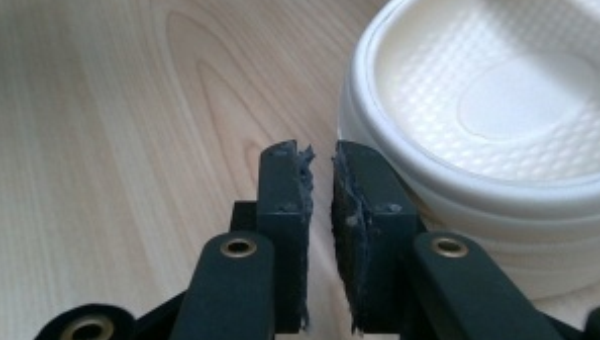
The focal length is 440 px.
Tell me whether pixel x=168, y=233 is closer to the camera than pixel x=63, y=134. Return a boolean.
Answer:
true
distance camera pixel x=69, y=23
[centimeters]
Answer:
about 20.8 centimetres
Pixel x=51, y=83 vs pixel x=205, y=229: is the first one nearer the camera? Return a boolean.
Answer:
false
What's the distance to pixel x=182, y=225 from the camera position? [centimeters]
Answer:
about 14.4 centimetres
